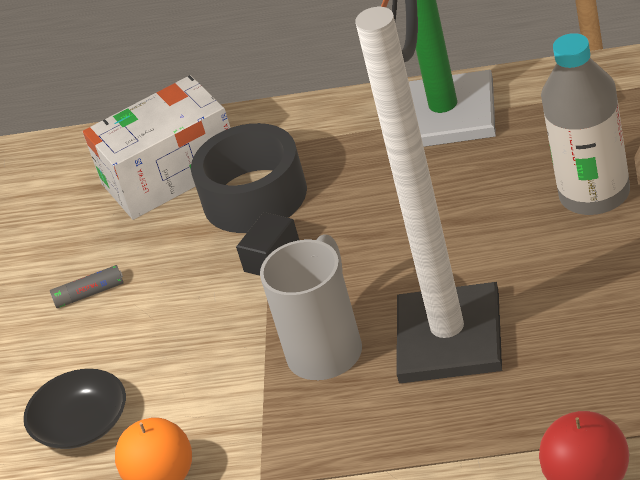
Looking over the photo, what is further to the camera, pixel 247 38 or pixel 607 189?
pixel 247 38

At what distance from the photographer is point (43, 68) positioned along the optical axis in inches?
138.29

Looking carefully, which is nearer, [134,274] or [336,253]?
[336,253]

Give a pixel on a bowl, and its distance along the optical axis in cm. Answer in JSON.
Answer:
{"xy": [75, 408], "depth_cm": 176.7}

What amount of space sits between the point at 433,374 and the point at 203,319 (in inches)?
9.23

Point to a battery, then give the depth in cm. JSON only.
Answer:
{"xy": [86, 286], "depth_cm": 186.4}

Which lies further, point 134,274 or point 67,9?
point 67,9

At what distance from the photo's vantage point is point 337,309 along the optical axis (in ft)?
5.560

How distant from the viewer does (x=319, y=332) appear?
169.7 centimetres

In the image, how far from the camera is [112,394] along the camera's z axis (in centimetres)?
176.1

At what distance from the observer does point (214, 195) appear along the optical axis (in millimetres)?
1873

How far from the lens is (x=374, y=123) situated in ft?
6.484

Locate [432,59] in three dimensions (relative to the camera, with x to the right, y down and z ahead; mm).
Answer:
(103, -166, 1898)

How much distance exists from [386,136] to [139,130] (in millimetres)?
413

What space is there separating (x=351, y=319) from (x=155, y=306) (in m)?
0.215

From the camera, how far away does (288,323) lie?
169.5 centimetres

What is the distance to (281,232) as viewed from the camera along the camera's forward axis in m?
1.833

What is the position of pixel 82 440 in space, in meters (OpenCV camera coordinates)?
(-0.199, 0.168, 1.736)

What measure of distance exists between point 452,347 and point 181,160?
369 millimetres
